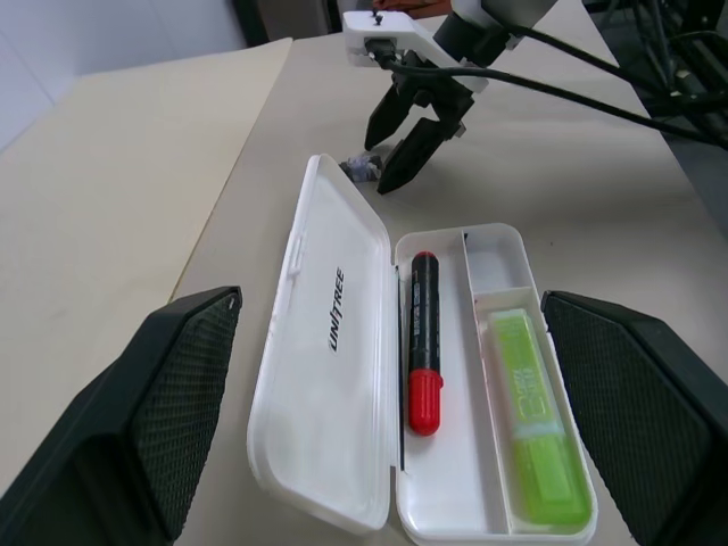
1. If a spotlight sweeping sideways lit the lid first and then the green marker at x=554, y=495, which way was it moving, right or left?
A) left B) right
B
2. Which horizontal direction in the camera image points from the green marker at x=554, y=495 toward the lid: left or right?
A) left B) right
A
